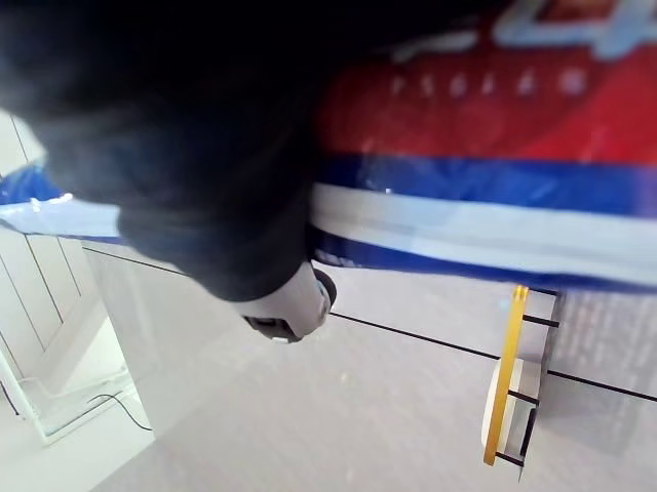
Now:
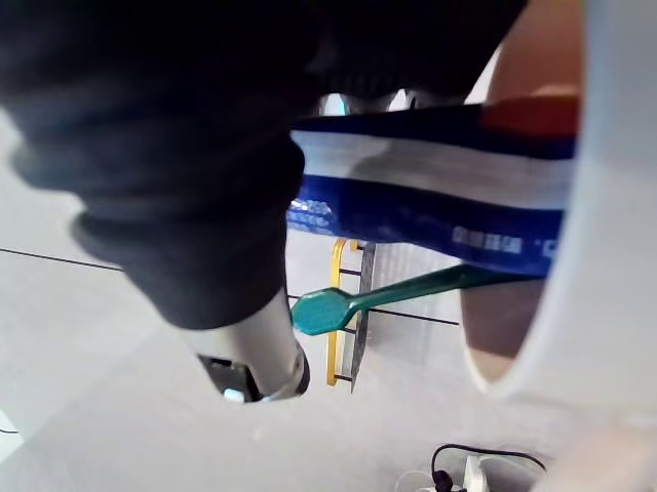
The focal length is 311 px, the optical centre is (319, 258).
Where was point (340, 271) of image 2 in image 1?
[524, 318]
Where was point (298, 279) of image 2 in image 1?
[441, 320]
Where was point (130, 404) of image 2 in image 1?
[247, 425]
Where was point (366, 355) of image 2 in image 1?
[535, 430]
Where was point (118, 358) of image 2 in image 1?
[242, 377]
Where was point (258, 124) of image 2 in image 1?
on the gripper
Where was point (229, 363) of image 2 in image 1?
on the gripper
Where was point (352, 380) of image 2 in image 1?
[522, 465]
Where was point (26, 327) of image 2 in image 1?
[172, 337]
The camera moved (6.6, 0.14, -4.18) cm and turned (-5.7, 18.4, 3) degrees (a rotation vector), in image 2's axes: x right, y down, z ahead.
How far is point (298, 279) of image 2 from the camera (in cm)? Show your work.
Same point in image 1: (441, 320)
Lens distortion: small
Without the rotation = (441, 320) rotated by (5.7, -18.4, -3) degrees = (337, 282)
Parallax in x = 337 - 298 = 39 px
Pixels from centre = 337 - 319 = 18 px
Depth = (focal length · move right - pixels from centre · move ahead) / parallax = (311 · 6.6 - 18 · (-4.18)) / 39 = (2052.6 - (-75.24)) / 39 = 2127.84 / 39 = 54.6 cm
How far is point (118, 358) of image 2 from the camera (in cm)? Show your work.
Same point in image 1: (242, 377)
Lens distortion: small
Without the rotation = (242, 377) rotated by (5.7, -18.4, -3) degrees = (134, 363)
Parallax in x = 134 - 118 = 16 px
Pixels from centre = 134 - 319 = -185 px
Depth = (focal length · move right - pixels from centre · move ahead) / parallax = (311 · 6.6 - (-185) · (-4.18)) / 16 = (2052.6 - 773.3) / 16 = 1279.3 / 16 = 80.0 cm
